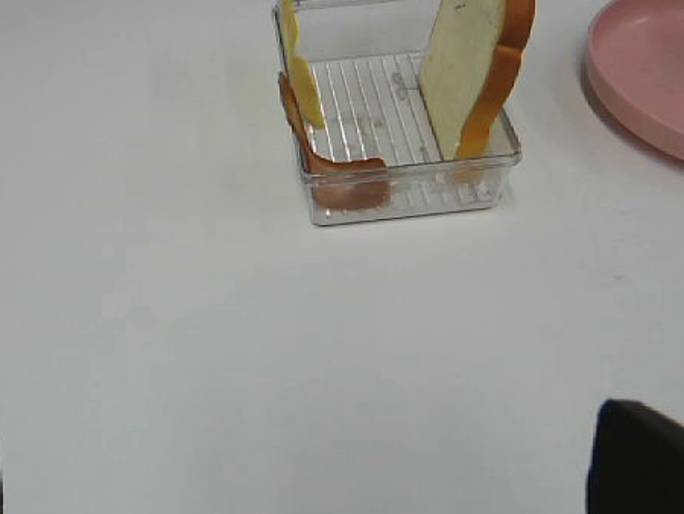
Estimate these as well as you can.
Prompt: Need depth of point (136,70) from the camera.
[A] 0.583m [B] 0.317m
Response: A

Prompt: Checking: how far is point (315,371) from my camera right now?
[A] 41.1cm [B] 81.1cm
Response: A

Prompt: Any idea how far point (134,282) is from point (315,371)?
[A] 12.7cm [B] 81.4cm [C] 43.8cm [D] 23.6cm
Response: A

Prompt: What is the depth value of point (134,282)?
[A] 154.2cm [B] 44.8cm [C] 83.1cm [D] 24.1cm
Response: B

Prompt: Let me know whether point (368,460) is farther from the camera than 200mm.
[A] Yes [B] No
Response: A

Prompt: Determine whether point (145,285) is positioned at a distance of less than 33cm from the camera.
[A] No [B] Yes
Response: A

